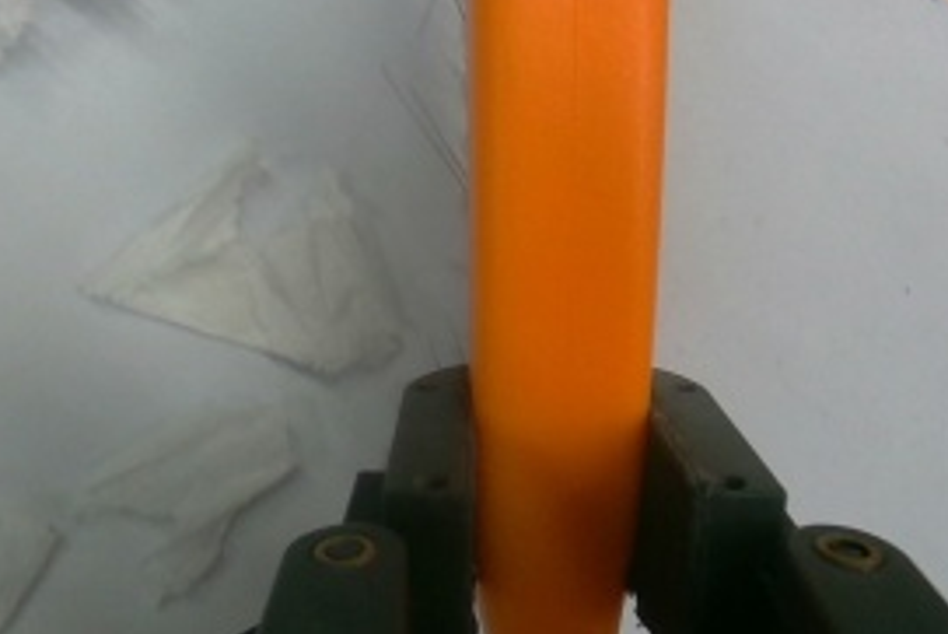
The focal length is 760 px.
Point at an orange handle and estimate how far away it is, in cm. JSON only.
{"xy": [568, 22], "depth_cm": 7.8}
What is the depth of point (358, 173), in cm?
16.3
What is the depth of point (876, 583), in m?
0.067
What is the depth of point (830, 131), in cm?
19.1
